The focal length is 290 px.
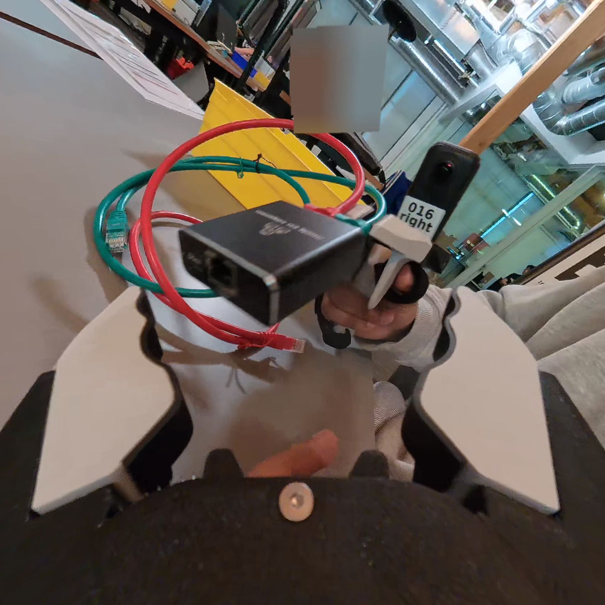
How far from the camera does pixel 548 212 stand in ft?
10.939

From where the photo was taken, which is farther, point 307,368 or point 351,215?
point 307,368

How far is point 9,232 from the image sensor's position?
163 mm

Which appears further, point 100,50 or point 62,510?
point 100,50

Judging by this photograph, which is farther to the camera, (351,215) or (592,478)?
(351,215)

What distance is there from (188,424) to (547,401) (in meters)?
0.089

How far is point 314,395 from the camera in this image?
24.0 centimetres

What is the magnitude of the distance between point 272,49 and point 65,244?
4.942ft

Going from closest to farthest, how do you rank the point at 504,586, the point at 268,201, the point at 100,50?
the point at 504,586 → the point at 268,201 → the point at 100,50

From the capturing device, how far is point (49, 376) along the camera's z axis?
79 millimetres

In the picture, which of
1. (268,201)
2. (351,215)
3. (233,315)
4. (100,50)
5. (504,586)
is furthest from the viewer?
(100,50)

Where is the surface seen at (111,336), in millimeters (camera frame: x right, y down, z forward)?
(-60, 11, 92)

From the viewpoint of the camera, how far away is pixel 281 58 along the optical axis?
1361mm

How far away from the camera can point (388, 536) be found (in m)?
0.046

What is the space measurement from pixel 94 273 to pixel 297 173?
0.161 metres

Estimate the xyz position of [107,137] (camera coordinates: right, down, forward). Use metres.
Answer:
(-0.206, -0.173, 0.307)

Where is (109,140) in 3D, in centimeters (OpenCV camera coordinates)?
(-20.1, -16.8, 30.4)

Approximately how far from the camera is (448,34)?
159.20 inches

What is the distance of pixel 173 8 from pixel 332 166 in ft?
6.026

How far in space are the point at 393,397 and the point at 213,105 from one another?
0.467m

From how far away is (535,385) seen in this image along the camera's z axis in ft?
0.249

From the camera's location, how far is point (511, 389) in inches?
2.95

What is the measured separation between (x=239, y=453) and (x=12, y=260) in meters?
0.158
